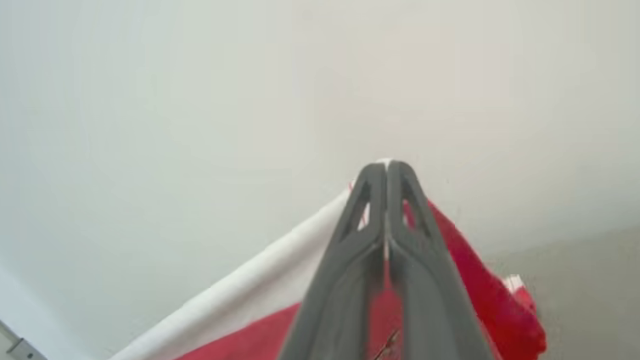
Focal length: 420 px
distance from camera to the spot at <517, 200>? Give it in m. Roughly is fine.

Approx. 0.55 metres

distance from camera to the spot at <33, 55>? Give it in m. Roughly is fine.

Approx. 0.74 metres

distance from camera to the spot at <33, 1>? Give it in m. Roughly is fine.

Approx. 0.68 metres

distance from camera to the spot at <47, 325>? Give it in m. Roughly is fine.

Approx. 1.20 metres

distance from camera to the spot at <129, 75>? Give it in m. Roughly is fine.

Approx. 0.69 metres

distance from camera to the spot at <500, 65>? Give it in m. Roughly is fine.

Approx. 0.47 metres

